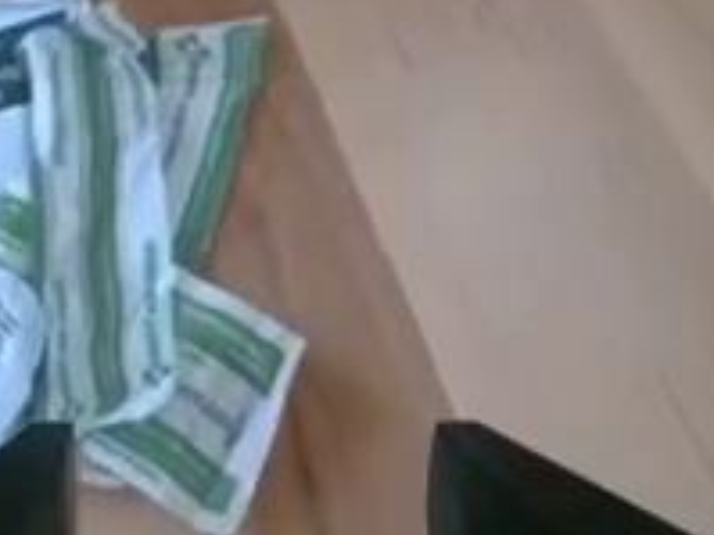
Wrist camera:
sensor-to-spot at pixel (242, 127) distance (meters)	0.203
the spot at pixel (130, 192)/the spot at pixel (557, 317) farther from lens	spot at pixel (130, 192)
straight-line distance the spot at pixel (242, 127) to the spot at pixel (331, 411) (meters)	0.055
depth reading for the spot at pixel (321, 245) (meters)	0.190
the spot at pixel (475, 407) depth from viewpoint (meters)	0.170
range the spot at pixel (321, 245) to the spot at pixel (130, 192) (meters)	0.036
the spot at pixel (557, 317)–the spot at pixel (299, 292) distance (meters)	0.041
